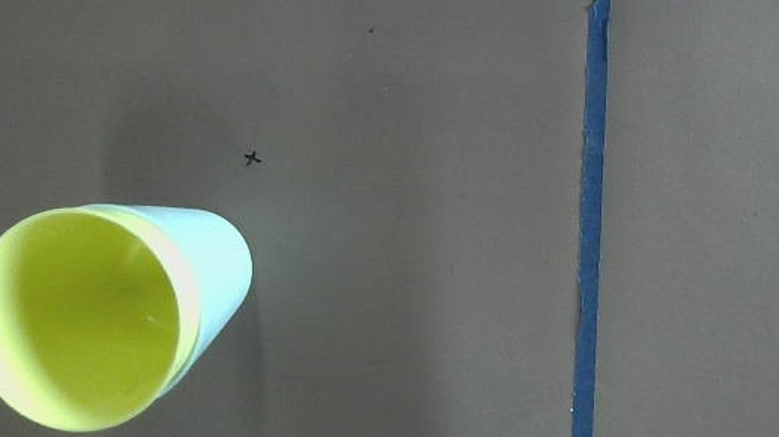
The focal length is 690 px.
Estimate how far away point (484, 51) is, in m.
0.333
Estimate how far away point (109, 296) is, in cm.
31.3
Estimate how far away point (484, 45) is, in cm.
33.2
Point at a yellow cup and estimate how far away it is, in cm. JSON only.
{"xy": [100, 284], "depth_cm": 30.8}
